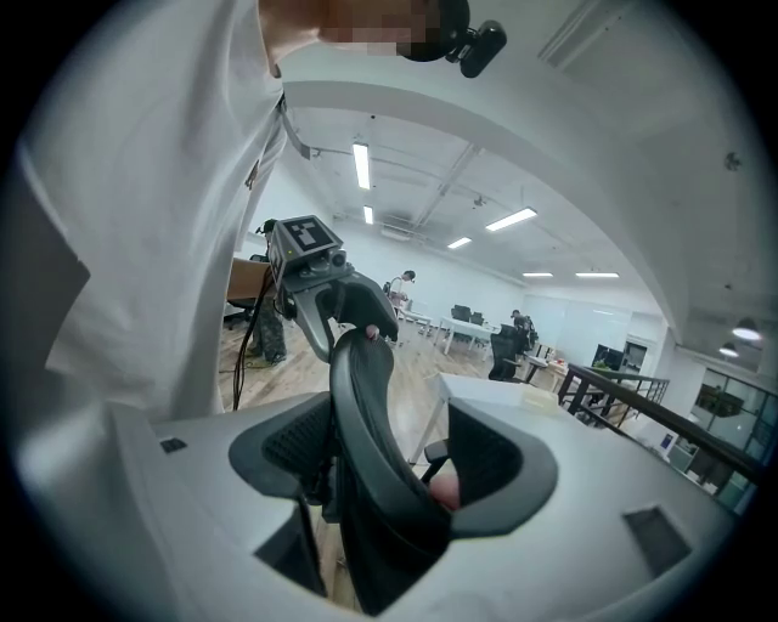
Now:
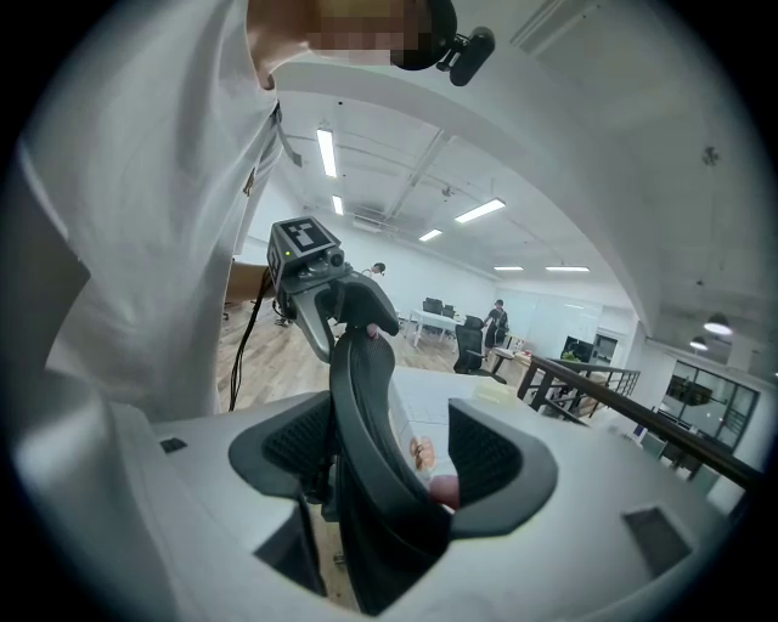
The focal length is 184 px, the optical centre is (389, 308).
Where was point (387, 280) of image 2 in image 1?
[416, 287]
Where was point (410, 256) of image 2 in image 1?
[438, 264]
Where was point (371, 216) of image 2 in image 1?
[400, 225]
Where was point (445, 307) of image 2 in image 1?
[474, 315]
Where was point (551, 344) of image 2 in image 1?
[582, 352]
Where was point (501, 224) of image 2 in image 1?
[530, 230]
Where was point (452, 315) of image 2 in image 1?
[481, 322]
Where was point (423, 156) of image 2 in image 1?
[454, 166]
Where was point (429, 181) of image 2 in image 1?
[459, 191]
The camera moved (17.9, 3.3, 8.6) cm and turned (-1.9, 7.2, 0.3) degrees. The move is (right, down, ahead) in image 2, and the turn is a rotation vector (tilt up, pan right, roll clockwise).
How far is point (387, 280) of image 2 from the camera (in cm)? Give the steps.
In image 1: (416, 287)
Lens distortion: small
With the camera's turn undone = (416, 287) rotated by (1.9, -7.2, -0.3) degrees = (393, 281)
Parallax in x = 393 - 387 = 6 px, too small to triangulate
Depth ≈ 535.4 cm
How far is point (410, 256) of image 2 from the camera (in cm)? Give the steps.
In image 1: (438, 264)
Lens distortion: small
With the camera's turn undone = (438, 264) rotated by (1.9, -7.2, -0.3) degrees = (414, 258)
Parallax in x = 414 - 410 = 4 px, too small to triangulate
Depth ≈ 534.4 cm
